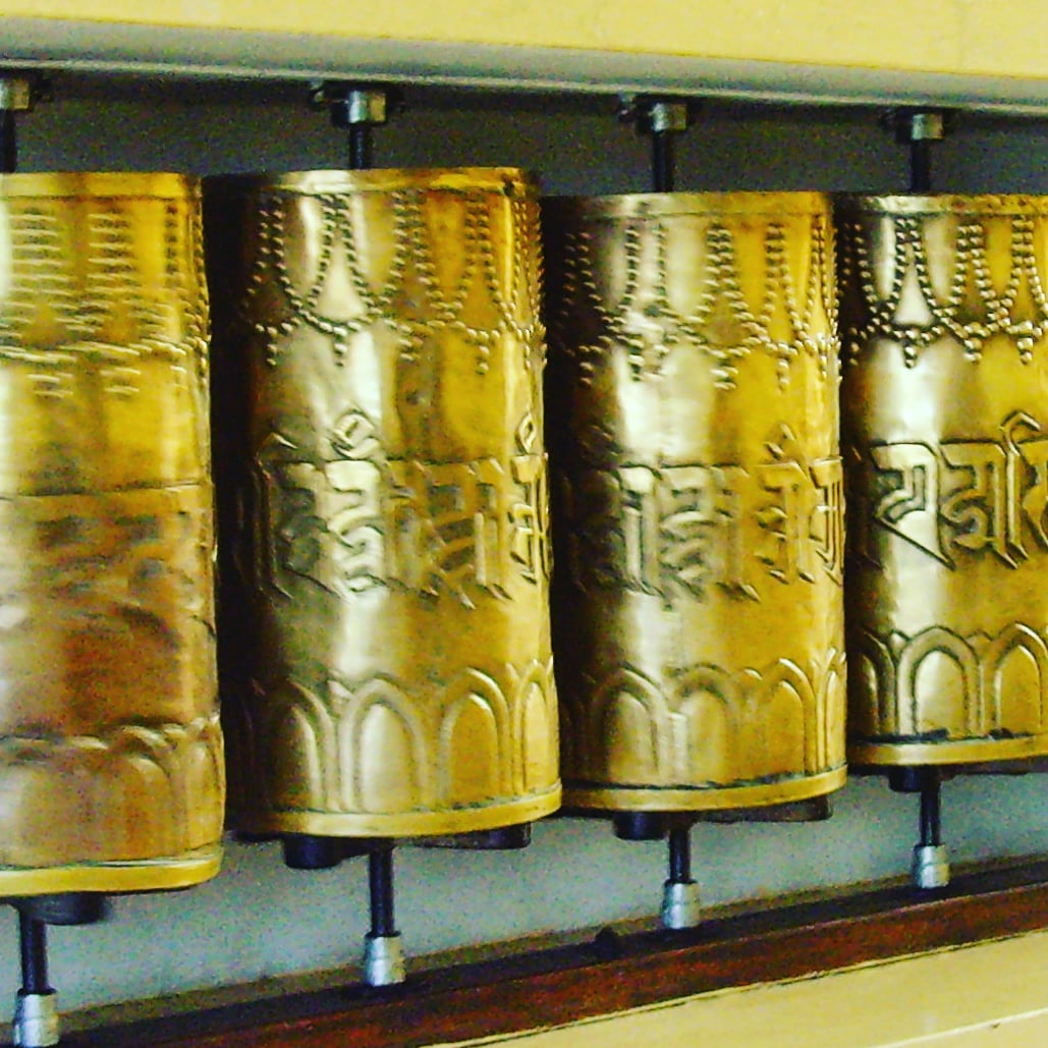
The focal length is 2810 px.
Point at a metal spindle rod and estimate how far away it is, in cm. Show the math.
Position in the image: (680, 880)
Edge pixels: (675, 818), (681, 928)
Apparent size = sqrt((681 - 675)**2 + (928 - 818)**2) = 110 px
Real size ~ 5.6 cm
Distance from the camera = focal length * real size / apparent size = 2810 * 5.6 / 110 = 143.1 cm
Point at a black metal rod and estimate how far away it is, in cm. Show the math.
Position in the image: (382, 892)
Edge pixels: (380, 847), (383, 935)
Apparent size = sqrt((383 - 380)**2 + (935 - 847)**2) = 88 px
Real size ~ 4.1 cm
Distance from the camera = focal length * real size / apparent size = 2810 * 4.1 / 88 = 130.9 cm
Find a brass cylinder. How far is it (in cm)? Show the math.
Position in the image: (386, 504)
Edge pixels: (375, 174), (396, 834)
Apparent size = sqrt((396 - 375)**2 + (834 - 174)**2) = 660 px
Real size ~ 28.7 cm
Distance from the camera = focal length * real size / apparent size = 2810 * 28.7 / 660 = 122.2 cm
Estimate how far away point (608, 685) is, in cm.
129.4
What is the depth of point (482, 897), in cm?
142.3
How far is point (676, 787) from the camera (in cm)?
128.6
